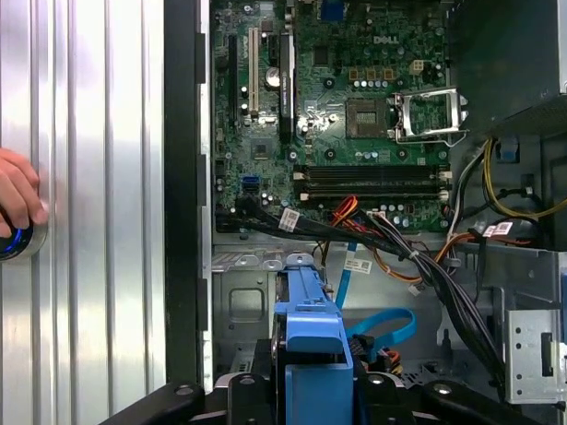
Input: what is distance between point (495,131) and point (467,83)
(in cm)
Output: 5.5 centimeters
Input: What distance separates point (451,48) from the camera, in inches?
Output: 15.3 inches
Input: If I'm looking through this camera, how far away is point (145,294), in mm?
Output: 391 millimeters
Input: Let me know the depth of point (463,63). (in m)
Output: 0.368 meters
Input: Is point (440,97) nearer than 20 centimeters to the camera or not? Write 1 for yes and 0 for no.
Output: 0
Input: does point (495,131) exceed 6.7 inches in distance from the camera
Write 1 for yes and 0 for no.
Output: 1
